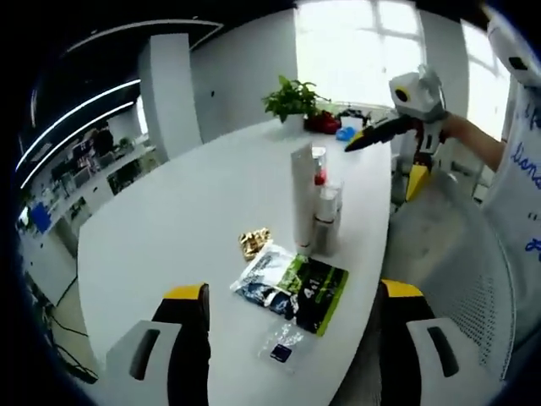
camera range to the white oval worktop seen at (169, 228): 0.390 meters
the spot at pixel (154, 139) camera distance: 2.055 meters
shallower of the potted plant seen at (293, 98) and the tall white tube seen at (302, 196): the tall white tube
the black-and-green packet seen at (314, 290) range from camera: 0.247 meters
